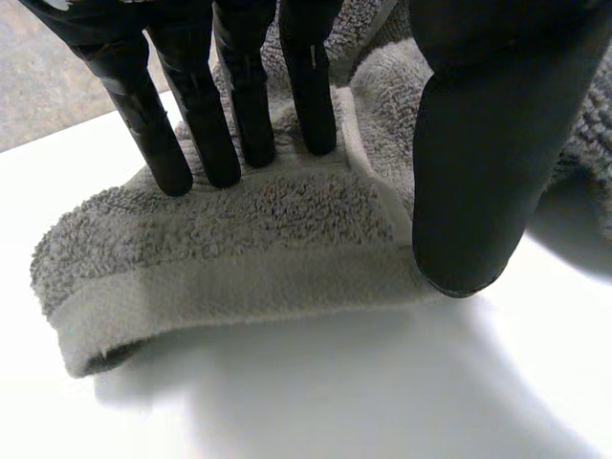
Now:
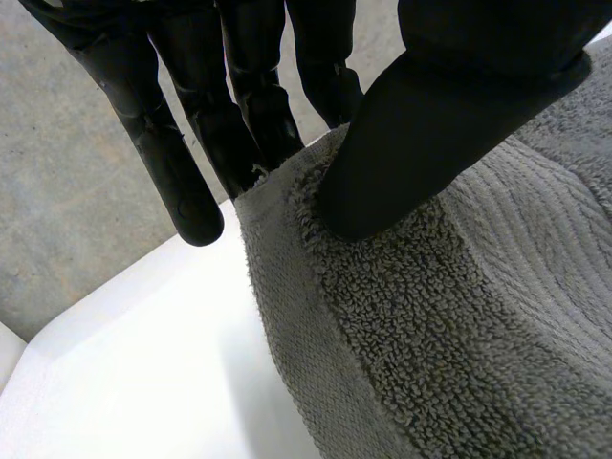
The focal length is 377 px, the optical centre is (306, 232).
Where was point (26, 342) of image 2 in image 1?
out of view
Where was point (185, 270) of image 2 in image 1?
[67, 154]
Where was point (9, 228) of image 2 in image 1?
out of view
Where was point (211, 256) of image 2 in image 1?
[92, 148]
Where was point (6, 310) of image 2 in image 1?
out of view
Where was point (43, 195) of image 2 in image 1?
out of view
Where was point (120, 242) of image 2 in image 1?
[23, 116]
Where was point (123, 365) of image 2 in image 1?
out of view
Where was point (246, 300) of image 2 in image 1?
[86, 188]
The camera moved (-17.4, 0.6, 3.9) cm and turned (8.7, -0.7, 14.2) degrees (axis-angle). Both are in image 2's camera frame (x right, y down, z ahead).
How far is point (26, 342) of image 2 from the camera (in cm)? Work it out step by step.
Same point in image 1: out of view, so can't triangulate
Estimated depth: about 52.6 cm
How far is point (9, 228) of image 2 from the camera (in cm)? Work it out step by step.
Same point in image 1: out of view, so can't triangulate
Estimated depth: about 49.2 cm
